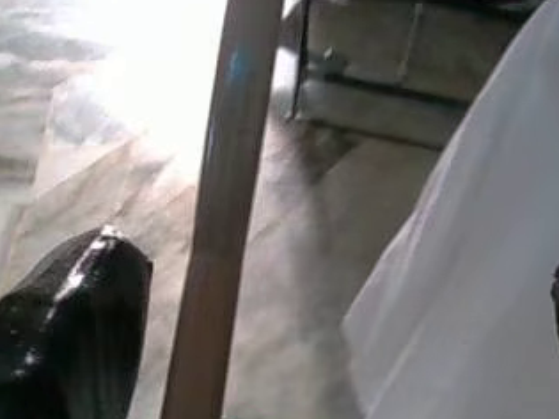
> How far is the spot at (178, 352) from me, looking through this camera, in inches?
4.1 inches
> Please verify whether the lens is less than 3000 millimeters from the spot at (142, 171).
yes
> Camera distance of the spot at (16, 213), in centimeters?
116.8 centimeters
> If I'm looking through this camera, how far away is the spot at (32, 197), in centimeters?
119.8 centimeters
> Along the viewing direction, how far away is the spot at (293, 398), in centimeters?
97.2 centimeters
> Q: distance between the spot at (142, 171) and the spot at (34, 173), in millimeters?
179 millimeters
